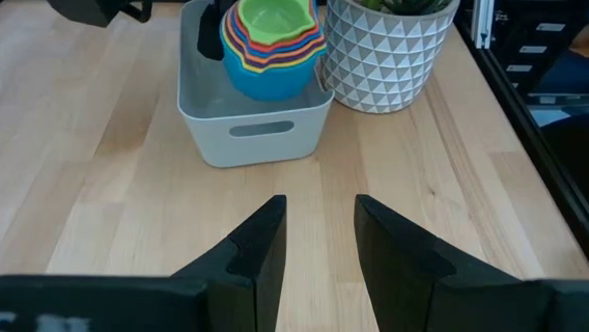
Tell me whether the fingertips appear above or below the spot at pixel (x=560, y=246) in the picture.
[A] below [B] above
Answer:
[B] above
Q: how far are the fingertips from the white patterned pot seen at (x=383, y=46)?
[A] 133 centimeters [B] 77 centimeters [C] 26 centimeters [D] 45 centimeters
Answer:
[C] 26 centimeters
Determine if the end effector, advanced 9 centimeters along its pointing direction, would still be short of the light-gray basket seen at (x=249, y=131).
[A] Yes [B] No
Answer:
[A] Yes
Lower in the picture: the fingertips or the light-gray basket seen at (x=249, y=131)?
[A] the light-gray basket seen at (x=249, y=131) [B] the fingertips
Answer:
[B] the fingertips
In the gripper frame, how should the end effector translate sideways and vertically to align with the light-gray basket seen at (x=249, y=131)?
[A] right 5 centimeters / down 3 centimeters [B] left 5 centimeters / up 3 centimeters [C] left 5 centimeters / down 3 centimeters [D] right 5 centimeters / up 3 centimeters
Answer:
[C] left 5 centimeters / down 3 centimeters
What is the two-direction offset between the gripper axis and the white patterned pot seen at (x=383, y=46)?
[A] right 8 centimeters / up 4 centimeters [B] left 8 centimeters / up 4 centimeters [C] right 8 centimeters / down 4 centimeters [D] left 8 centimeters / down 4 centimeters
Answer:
[A] right 8 centimeters / up 4 centimeters
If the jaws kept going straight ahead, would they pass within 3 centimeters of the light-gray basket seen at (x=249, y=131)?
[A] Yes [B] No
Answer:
[B] No
